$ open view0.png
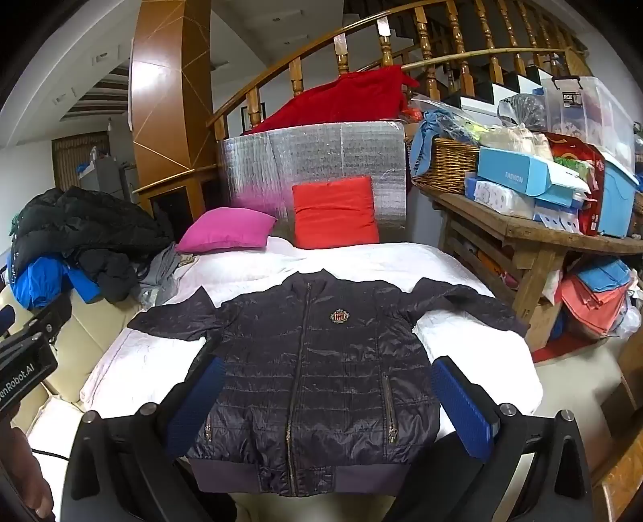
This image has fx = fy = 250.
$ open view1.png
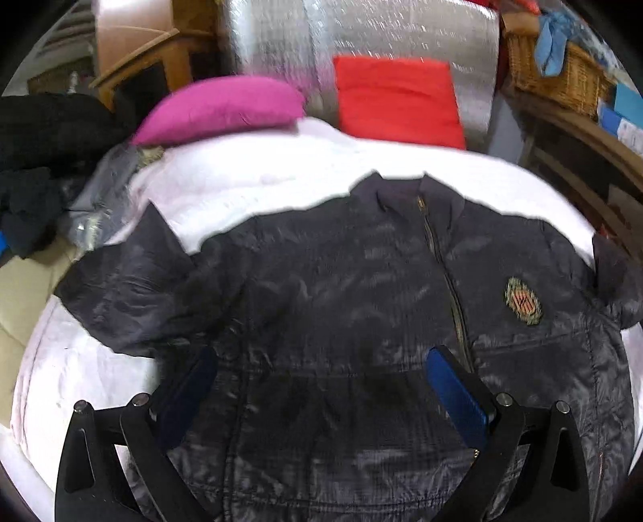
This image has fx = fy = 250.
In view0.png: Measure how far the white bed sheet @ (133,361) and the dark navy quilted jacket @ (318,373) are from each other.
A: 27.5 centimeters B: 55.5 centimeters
B
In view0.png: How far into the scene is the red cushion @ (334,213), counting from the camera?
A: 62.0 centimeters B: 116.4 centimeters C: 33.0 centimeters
B
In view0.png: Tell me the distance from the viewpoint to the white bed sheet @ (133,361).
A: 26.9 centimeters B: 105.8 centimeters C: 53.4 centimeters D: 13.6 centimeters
C
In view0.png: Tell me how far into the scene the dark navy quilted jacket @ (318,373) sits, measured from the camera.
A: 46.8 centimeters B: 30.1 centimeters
A
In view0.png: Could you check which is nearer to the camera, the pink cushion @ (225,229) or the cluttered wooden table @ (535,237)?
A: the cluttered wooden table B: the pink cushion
A
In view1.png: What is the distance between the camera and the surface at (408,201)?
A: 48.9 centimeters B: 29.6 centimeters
B
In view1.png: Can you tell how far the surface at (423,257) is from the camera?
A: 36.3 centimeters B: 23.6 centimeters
B
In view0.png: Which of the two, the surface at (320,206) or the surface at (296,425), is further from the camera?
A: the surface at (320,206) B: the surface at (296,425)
A
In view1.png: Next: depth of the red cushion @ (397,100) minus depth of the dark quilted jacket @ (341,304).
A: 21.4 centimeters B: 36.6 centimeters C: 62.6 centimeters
B
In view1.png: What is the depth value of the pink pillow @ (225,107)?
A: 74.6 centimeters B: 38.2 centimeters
B
